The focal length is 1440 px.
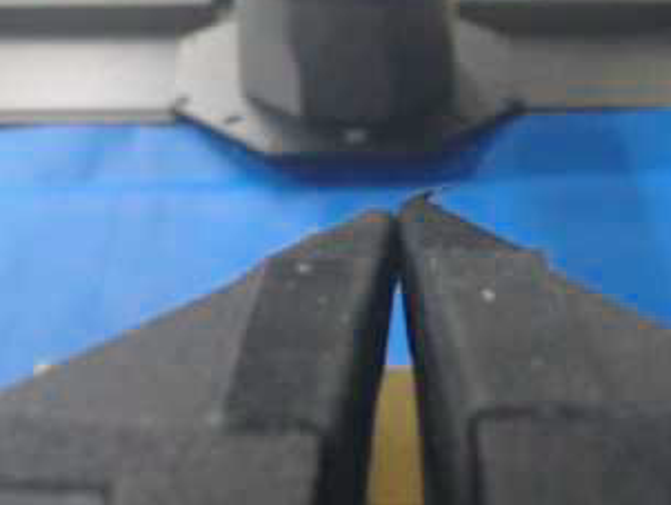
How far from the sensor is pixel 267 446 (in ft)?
0.29

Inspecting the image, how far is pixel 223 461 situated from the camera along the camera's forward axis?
0.09 m

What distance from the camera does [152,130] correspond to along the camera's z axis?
731 millimetres

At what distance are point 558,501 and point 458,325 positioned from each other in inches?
1.22

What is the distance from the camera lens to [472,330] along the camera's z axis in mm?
111

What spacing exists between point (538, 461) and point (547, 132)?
2.073 ft

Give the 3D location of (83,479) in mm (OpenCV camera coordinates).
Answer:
(-14, 13, 83)

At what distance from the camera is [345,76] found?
27.32 inches

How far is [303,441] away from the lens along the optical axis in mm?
88

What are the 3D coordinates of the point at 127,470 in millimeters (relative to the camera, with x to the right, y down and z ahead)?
(-12, 13, 84)

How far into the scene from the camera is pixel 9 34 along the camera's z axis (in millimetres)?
848

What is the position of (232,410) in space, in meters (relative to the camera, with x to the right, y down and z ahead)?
(-0.007, 0.010, 0.093)

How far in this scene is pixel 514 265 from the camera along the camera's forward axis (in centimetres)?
12.6

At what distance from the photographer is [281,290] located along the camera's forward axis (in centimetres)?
11.8
